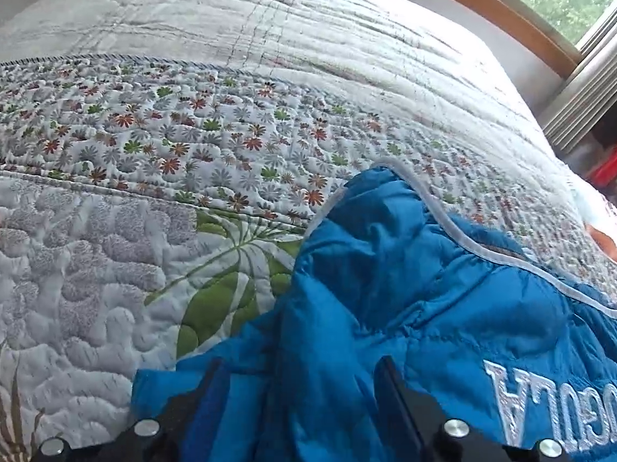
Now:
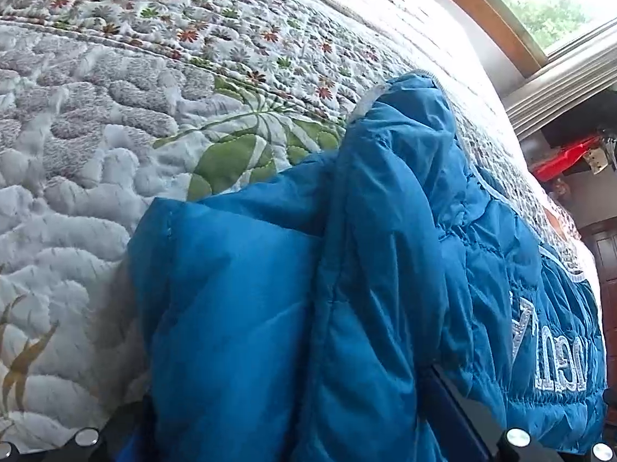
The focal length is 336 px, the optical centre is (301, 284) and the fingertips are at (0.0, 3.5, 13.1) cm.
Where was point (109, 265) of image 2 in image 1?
[121, 411]
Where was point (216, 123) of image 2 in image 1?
[200, 268]
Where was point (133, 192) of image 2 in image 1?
[133, 349]
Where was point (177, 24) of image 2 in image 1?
[159, 153]
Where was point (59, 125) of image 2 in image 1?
[67, 288]
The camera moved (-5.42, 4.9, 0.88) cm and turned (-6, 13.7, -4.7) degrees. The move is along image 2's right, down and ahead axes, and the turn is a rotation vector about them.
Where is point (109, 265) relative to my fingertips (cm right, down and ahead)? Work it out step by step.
Same point in image 1: (121, 411)
Lens distortion: too large to triangulate
Depth ~ 11.3 cm
Right of the camera ~ -7.3 cm
Down from the camera ~ -0.7 cm
Offset = (right, down, depth) - fingertips = (-7.3, -0.7, 11.3) - (0.0, 3.5, 13.1) = (-7.3, -4.2, -1.8) cm
Between the fingers? no
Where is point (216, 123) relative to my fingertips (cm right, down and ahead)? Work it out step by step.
Same point in image 1: (200, 268)
Lens distortion: large, but it has little effect on this depth
With the camera's turn undone = (200, 268) rotated by (6, -13.7, 4.7) degrees = (105, 216)
Parallax in x = 105 - 216 = -111 px
Pixels from centre = 105 - 301 = -196 px
Depth = (focal length * move right - pixels from centre * move ahead) / parallax = (336 * (-5.42) - (-196) * 0.88) / (-111) = (-1821.12 - (-172.48)) / (-111) = -1648.64 / (-111) = 14.9 cm
Right of the camera ~ -4.2 cm
Down from the camera ~ -8.0 cm
Offset = (right, down, depth) - fingertips = (-4.2, -8.0, 14.9) - (0.0, 3.5, 13.1) = (-4.2, -11.5, 1.8) cm
Between the fingers? no
